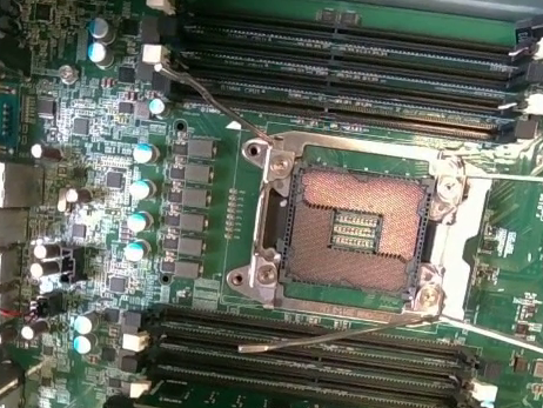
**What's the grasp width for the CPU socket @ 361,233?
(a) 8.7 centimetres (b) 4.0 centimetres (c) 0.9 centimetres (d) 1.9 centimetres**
a

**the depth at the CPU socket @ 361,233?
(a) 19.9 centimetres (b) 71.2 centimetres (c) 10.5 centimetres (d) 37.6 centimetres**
a

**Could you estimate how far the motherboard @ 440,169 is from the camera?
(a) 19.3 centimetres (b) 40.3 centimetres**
a

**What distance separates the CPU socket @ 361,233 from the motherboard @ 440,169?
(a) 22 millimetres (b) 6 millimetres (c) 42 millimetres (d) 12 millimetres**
c

